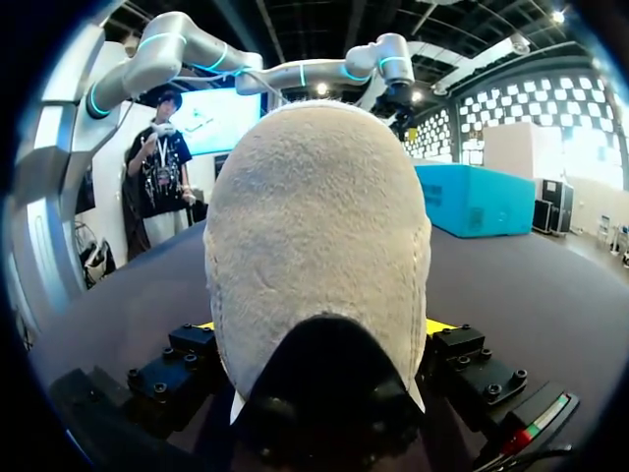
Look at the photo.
camera range to the spot at pixel (x=486, y=298): 15.7 centimetres.
greater camera distance (the spot at pixel (x=251, y=315), the spot at pixel (x=456, y=88)): The spot at pixel (x=456, y=88).
range the spot at pixel (x=477, y=240) to the spot at pixel (x=456, y=88): 687.4 centimetres.
lens-to-spot at pixel (x=477, y=240) distance: 32.4 centimetres.
